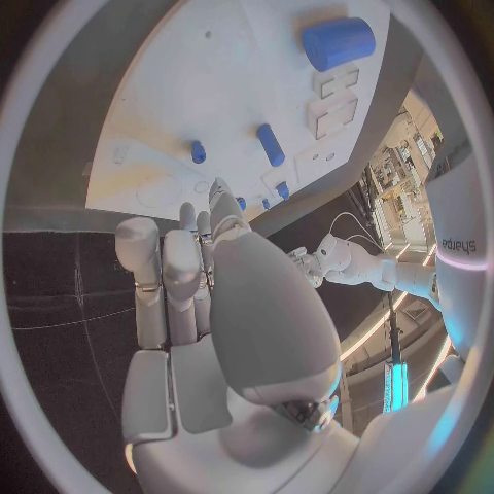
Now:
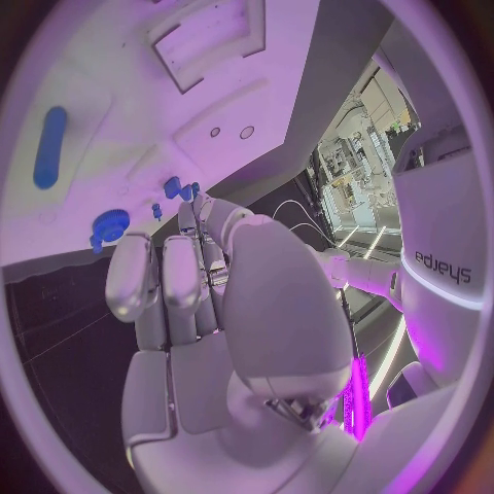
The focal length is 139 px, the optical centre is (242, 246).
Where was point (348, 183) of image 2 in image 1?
[398, 196]
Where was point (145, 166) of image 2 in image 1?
[274, 171]
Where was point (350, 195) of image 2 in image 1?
[400, 208]
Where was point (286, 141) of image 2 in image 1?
[350, 159]
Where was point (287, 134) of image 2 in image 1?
[351, 154]
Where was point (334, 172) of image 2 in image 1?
[384, 184]
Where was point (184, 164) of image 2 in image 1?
[292, 174]
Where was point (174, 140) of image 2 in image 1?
[294, 159]
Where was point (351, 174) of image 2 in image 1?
[401, 186]
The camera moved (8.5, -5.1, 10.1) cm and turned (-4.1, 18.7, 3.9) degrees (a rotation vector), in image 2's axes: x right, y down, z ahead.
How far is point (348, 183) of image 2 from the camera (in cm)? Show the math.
In image 1: (398, 196)
Lens distortion: too large to triangulate
Estimated depth ≈ 261.6 cm
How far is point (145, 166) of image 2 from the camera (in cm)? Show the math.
In image 1: (274, 171)
Lens distortion: too large to triangulate
Estimated depth ≈ 12.7 cm
